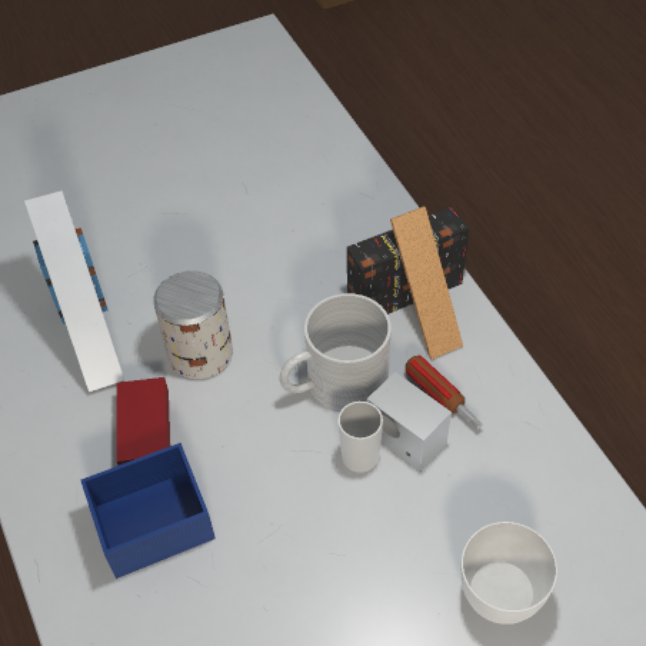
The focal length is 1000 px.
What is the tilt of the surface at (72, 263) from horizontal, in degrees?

approx. 45 deg

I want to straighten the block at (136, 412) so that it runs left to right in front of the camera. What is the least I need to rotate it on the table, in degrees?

approx. 83 deg

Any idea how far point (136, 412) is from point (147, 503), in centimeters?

approx. 10 centimeters

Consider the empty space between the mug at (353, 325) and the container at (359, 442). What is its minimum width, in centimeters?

approx. 3 centimeters

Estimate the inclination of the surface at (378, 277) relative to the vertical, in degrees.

approx. 0 deg

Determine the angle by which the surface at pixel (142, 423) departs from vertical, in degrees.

approx. 90 deg

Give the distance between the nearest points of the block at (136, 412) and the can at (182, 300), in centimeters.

approx. 2 centimeters

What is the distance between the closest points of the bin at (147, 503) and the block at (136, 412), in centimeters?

approx. 1 centimeter

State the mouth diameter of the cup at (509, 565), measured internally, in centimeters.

approx. 9 centimeters

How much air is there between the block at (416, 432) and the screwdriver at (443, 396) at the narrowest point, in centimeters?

approx. 3 centimeters

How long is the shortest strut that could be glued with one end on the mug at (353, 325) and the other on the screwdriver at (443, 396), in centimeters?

approx. 2 centimeters

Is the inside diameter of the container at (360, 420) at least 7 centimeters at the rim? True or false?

false

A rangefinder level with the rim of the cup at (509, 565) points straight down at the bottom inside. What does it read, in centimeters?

approx. 6 centimeters

